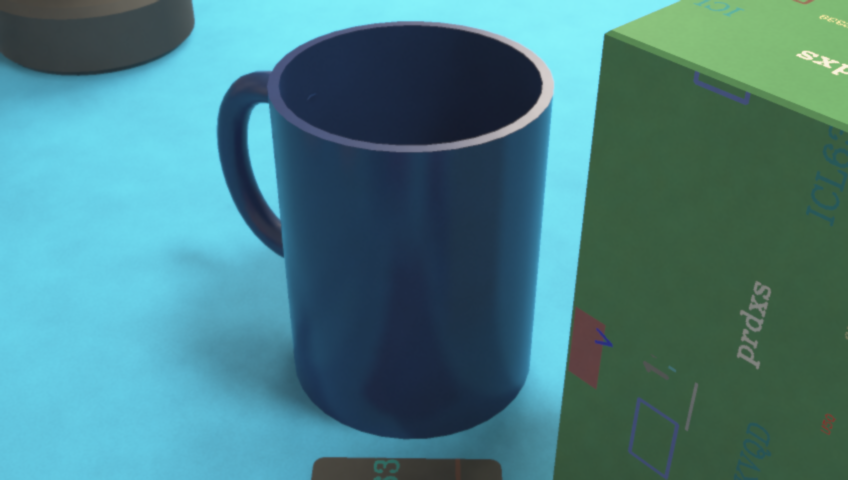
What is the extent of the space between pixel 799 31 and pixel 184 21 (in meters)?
0.388

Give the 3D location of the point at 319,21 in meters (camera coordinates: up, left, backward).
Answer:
(0.118, 0.057, -0.541)

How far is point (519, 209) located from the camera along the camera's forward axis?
26.3cm

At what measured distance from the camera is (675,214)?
0.182 metres

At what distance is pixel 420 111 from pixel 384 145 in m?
0.077

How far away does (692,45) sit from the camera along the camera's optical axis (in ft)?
0.565

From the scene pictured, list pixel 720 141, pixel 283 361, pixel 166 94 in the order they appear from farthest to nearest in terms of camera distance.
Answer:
pixel 166 94 → pixel 283 361 → pixel 720 141

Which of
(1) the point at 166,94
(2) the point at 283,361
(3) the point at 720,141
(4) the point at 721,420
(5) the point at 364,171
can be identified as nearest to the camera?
(3) the point at 720,141

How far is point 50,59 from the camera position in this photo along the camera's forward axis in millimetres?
479

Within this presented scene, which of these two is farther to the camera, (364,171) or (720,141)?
(364,171)

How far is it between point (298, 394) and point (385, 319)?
0.187 feet

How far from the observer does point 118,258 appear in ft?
1.204

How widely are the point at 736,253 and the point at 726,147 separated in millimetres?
20

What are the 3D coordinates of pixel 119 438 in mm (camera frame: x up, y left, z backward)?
(-59, 90, -295)

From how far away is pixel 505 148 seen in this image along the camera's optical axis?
0.246m

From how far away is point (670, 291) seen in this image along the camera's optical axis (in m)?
0.191

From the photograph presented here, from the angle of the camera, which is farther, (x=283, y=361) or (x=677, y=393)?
(x=283, y=361)

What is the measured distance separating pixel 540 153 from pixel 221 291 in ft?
0.464

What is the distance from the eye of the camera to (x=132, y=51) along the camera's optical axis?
486 mm

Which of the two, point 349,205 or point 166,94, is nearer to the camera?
point 349,205

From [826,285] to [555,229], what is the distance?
220 millimetres

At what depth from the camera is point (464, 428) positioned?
0.297 meters

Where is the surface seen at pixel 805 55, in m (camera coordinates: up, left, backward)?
(0.031, -0.065, -0.169)
